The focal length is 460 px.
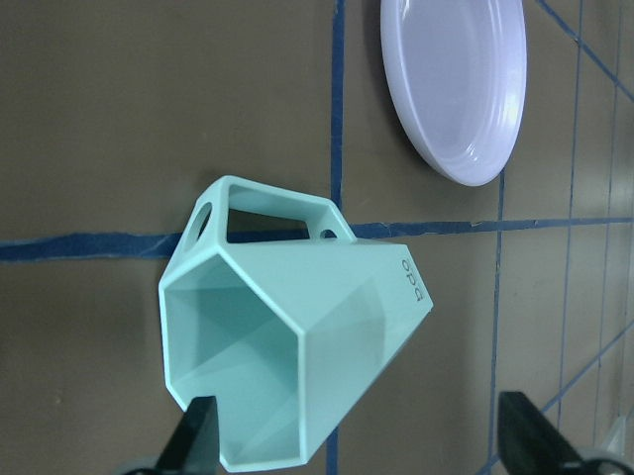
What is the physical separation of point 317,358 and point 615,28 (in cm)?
89.3

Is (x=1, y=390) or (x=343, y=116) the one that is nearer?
(x=1, y=390)

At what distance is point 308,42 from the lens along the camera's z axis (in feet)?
0.793

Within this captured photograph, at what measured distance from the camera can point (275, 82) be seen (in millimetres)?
227

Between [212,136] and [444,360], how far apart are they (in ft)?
0.883

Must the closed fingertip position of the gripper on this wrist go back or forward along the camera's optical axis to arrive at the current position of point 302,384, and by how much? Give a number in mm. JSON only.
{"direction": "back", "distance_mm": 18}

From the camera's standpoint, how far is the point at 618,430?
3.270 ft

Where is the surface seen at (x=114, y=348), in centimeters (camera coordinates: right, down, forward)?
(-7.8, 4.1, 17.4)

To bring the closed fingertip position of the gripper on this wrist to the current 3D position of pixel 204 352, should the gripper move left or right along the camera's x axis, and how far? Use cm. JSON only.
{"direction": "left", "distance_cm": 6.3}

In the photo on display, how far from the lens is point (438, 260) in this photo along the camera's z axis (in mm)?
357

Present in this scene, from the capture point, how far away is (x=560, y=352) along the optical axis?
0.623 meters

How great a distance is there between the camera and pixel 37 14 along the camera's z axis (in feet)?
0.491

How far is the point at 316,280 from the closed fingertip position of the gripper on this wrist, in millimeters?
45

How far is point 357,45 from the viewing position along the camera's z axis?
0.270 m

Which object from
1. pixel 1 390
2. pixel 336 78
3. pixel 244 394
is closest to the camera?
pixel 1 390

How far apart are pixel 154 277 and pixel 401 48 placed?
17.9 cm

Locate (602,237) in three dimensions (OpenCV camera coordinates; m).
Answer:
(0.484, -0.004, 0.784)

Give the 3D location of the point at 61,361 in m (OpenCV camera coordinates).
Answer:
(-0.090, 0.043, 0.160)

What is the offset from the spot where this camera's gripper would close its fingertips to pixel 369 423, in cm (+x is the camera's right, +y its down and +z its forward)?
(2.0, 6.3, 14.0)

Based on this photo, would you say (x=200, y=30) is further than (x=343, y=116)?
No

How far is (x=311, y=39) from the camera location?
0.243m

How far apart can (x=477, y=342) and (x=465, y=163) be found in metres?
0.170

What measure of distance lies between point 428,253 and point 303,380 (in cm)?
22.4

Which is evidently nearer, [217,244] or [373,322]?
[217,244]

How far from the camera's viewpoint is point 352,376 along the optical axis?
6.46 inches

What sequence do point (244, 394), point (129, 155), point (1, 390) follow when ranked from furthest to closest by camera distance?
1. point (244, 394)
2. point (129, 155)
3. point (1, 390)

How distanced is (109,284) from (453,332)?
0.953 ft
